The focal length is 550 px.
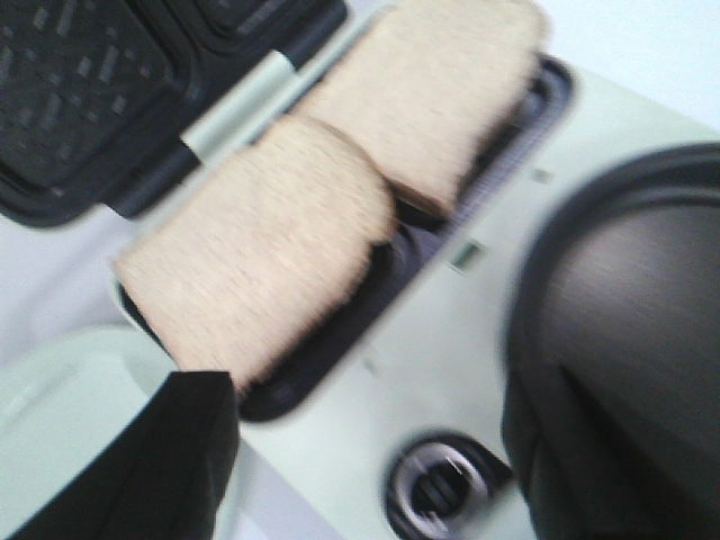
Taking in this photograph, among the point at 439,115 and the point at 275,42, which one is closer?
the point at 439,115

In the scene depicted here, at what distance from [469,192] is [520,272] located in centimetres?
5.5

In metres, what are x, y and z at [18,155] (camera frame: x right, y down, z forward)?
(-0.155, -0.046, 0.255)

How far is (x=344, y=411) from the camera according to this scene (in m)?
0.25

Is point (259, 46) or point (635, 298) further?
point (259, 46)

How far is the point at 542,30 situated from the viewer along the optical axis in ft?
0.96

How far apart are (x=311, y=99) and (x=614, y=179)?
6.26 inches

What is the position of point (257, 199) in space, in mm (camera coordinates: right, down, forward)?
(-50, -29, 278)

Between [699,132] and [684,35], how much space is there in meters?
0.12

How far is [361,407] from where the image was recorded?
9.76 inches

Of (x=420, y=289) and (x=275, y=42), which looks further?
(x=275, y=42)

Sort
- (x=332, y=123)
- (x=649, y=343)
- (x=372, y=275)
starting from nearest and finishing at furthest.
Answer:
(x=649, y=343) < (x=372, y=275) < (x=332, y=123)

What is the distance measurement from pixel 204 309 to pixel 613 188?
0.20m

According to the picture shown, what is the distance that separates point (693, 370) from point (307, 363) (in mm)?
165

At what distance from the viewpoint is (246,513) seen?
293mm

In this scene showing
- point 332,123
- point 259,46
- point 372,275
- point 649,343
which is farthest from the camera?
point 259,46

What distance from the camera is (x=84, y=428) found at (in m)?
0.33

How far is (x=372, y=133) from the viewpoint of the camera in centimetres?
28.5

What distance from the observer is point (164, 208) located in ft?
1.03

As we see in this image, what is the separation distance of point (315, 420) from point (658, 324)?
0.16 meters

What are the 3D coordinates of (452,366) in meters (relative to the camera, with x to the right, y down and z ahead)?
(0.043, 0.049, 0.248)

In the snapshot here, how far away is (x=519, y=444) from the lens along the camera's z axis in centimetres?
9.8

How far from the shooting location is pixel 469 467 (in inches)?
8.44
